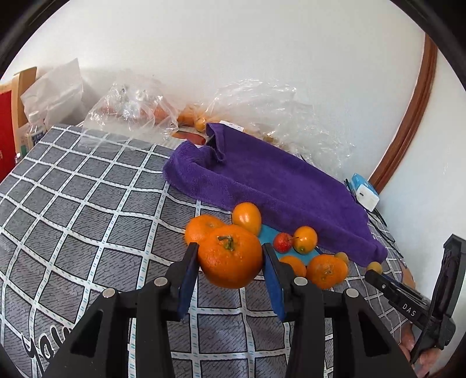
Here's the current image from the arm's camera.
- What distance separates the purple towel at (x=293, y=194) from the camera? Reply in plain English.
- Close to 0.300 meters.
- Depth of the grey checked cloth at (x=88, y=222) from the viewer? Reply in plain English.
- That's 0.129 meters.
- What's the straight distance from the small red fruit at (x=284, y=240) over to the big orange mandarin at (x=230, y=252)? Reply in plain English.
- Around 0.112 meters.
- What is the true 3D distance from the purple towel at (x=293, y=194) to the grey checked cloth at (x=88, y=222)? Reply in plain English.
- Roughly 0.301 meters in a straight line.
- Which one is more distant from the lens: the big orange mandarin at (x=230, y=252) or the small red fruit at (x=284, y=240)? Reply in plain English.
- The small red fruit, it's more distant.
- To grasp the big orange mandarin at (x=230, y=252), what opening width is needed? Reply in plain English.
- I'd estimate 0.038 meters.
